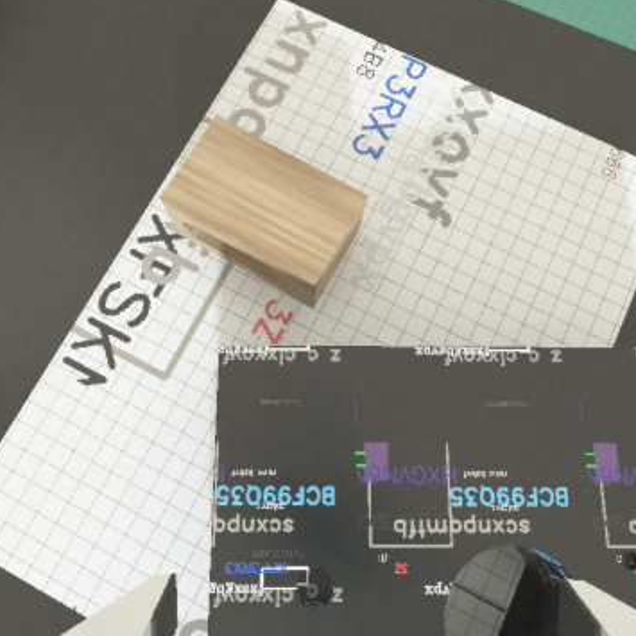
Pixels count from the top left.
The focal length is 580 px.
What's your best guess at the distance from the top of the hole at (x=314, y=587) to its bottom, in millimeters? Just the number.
7
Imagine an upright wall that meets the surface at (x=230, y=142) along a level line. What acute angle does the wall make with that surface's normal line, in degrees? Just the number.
0
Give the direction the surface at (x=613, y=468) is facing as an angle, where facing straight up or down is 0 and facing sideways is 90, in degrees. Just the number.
0
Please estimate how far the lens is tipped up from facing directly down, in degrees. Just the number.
13
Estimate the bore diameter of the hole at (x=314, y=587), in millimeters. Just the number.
13
